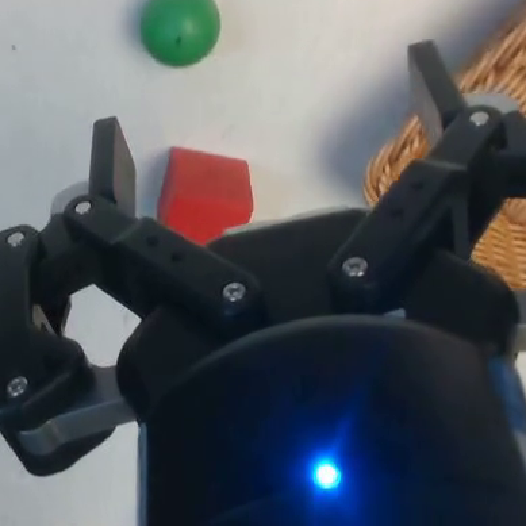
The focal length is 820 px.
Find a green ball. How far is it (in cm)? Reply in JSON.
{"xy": [179, 18], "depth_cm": 42.2}
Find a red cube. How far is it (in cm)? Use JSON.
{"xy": [206, 200], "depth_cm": 47.8}
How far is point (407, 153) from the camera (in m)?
0.44
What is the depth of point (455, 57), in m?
0.48
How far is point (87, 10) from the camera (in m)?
0.46
